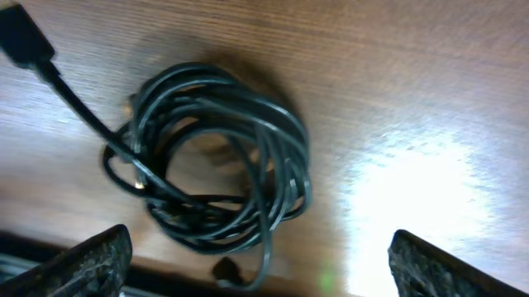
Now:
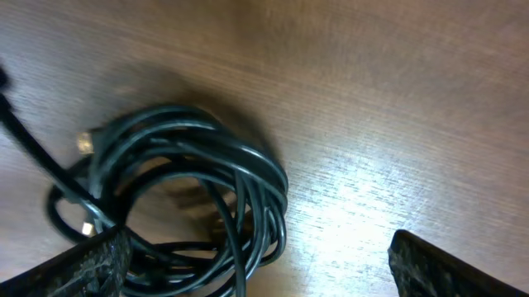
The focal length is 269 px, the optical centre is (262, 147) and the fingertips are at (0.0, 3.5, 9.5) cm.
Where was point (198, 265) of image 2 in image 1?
[228, 214]
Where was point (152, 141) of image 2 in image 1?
[176, 100]
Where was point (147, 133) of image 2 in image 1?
[169, 91]
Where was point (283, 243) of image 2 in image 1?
[309, 196]
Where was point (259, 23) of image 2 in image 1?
out of view
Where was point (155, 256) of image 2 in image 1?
[192, 205]
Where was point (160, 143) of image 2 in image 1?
[183, 100]
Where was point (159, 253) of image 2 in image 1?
[195, 203]
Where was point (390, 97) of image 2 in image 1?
[414, 33]
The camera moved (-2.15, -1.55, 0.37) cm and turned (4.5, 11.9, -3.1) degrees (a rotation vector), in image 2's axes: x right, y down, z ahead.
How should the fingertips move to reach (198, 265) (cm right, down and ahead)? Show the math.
Same point in image 1: (228, 214)
Lens distortion: small
Without the rotation = (228, 214) rotated by (-4.5, -11.9, 3.1) degrees = (163, 237)
Shift in x = 163 - 198 = -35 px
Pixels from centre = 163 - 262 = -99 px
Depth = (focal length · move right - pixels from centre · move ahead) / shift = (269 · (-2.15) - (-99) · 0.37) / (-35) = (-578.35 - (-36.63)) / (-35) = -541.72 / (-35) = 15.5 cm
Right of the camera = (x - centre x) · depth / focal length = (198 - 262) · 15.5 / 269 = -3.7 cm
Down from the camera = (y - centre y) · depth / focal length = (265 - 147) · 15.5 / 269 = 6.8 cm
From the fingertips = (right, down, depth) - fingertips = (-3.7, 6.8, 15.5) - (0.0, 3.5, 9.5) = (-3.7, 3.3, 6.0) cm
Between the fingers? no
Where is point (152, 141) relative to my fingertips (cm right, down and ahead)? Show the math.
Same point in image 1: (176, 100)
Lens distortion: small
Without the rotation = (176, 100) rotated by (-4.5, -11.9, 3.1) degrees = (113, 112)
Shift in x = 113 - 152 = -39 px
Pixels from centre = 113 - 262 = -149 px
Depth = (focal length · move right - pixels from centre · move ahead) / shift = (269 · (-2.15) - (-149) · 0.37) / (-39) = (-578.35 - (-55.13)) / (-39) = -523.22 / (-39) = 13.4 cm
Right of the camera = (x - centre x) · depth / focal length = (152 - 262) · 13.4 / 269 = -5.5 cm
Down from the camera = (y - centre y) · depth / focal length = (141 - 147) · 13.4 / 269 = -0.3 cm
From the fingertips = (right, down, depth) - fingertips = (-5.5, -0.3, 13.4) - (0.0, 3.5, 9.5) = (-5.5, -3.8, 3.9) cm
Between the fingers? no
